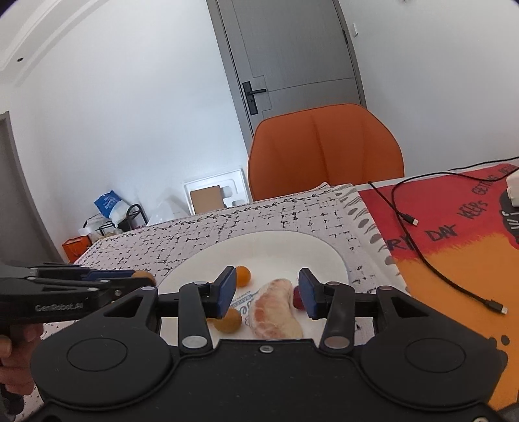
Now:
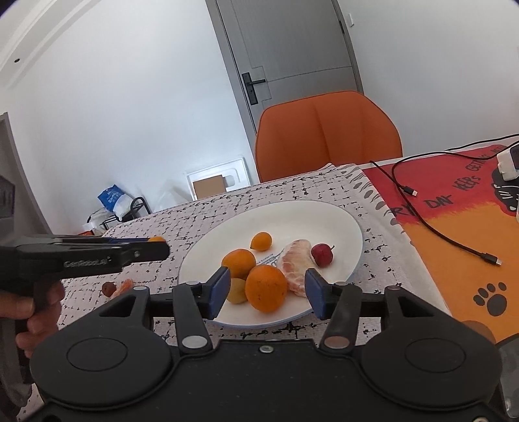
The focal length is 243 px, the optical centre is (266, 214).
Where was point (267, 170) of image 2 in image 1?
[261, 187]
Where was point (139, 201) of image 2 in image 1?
[136, 209]
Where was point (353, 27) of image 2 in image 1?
[357, 37]
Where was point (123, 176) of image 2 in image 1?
[122, 182]
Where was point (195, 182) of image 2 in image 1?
[192, 192]
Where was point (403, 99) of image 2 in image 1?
[406, 113]
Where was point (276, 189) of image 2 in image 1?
[265, 211]
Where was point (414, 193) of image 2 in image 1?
[415, 222]
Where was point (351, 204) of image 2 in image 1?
[343, 234]
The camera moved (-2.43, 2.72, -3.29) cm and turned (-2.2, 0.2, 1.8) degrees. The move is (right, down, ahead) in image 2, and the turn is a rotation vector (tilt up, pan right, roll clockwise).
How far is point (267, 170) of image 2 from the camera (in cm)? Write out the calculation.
Match in image 1: (261, 187)
Lens distortion: small
With the camera's turn undone = (261, 187) rotated by (2.2, -0.2, -1.8) degrees = (259, 178)
Disparity in x = 259 - 267 = -8 px, too small to triangulate
Depth by eye ~ 71.1 cm
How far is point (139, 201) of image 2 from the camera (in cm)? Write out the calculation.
Match in image 1: (136, 209)
Lens distortion: too large to triangulate
Depth by eye ~ 188.8 cm
